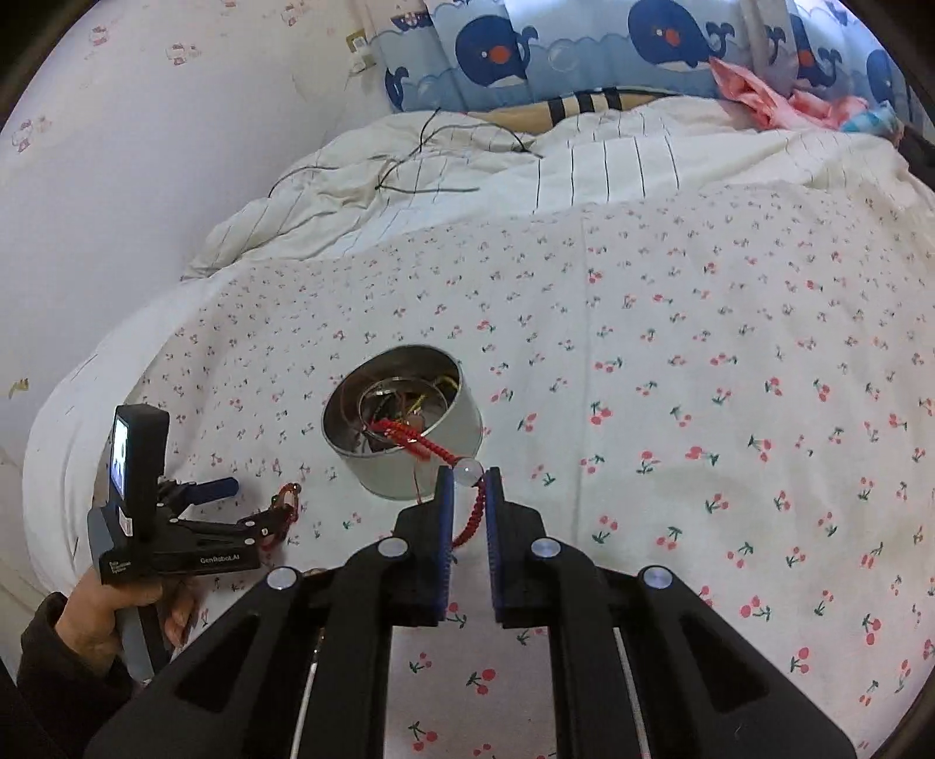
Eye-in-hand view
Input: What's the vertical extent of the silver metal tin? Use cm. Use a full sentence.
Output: In this pose, the height of the silver metal tin is 4.2 cm.
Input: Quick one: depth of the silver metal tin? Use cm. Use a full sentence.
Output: From the lens, the silver metal tin is about 20.1 cm away.
